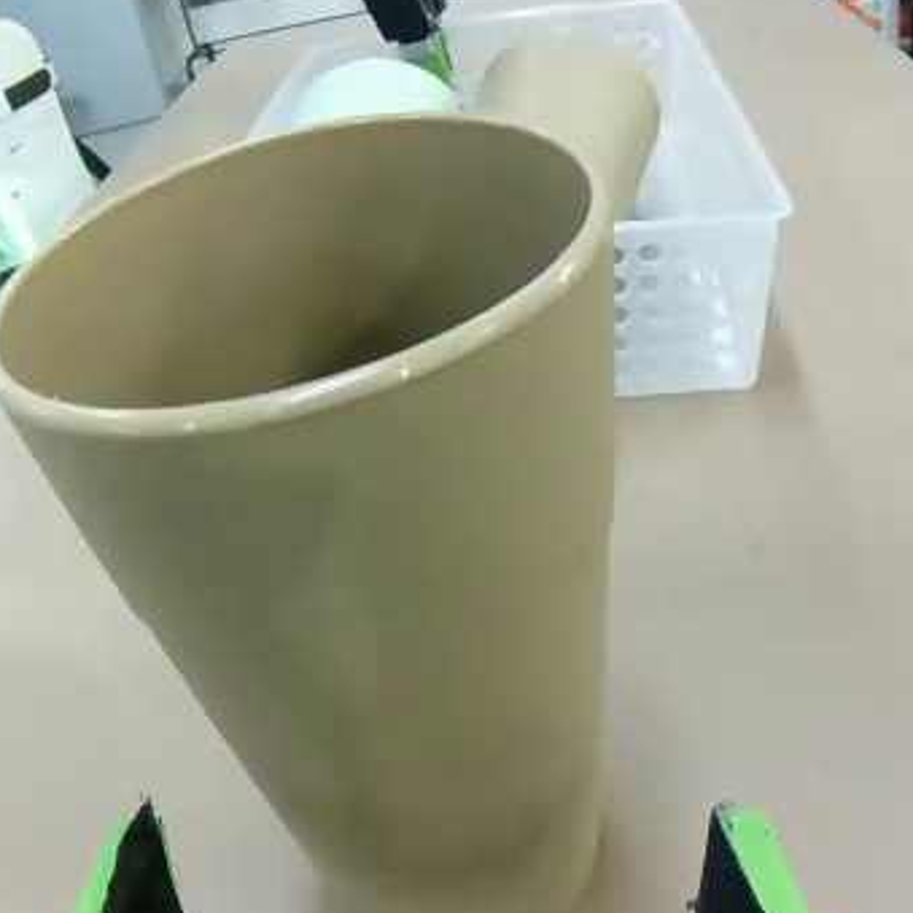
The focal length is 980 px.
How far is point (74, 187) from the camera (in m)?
0.874
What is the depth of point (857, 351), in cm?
34.3
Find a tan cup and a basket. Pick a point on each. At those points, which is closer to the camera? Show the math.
Tan cup: at (399, 513), depth: about 10.6 cm
Basket: at (698, 238), depth: about 29.0 cm
Compare the depths: 10.6 < 29.0
Closer: tan cup
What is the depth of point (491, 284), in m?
0.152
